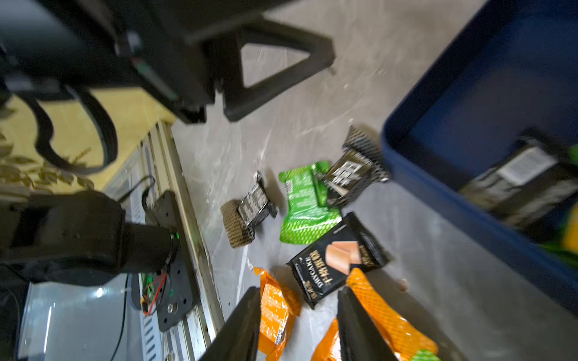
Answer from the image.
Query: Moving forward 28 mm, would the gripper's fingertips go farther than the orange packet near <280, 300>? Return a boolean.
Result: False
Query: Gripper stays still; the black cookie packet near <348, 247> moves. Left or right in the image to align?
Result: left
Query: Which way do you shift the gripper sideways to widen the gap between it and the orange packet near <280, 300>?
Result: right
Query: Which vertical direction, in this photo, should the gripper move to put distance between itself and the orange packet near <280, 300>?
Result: up
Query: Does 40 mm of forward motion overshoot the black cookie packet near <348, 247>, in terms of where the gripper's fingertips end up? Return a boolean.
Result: False
